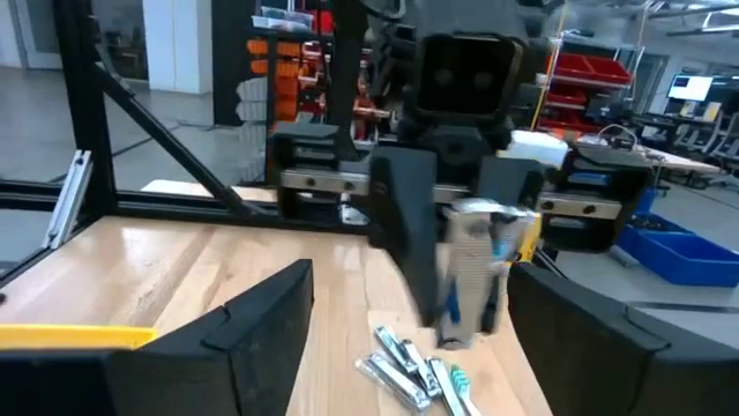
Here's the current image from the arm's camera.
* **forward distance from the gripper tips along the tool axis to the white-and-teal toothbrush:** 7.4 in.
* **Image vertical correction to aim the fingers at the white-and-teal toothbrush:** Down.
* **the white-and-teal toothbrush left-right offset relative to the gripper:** 3.0 in to the right.
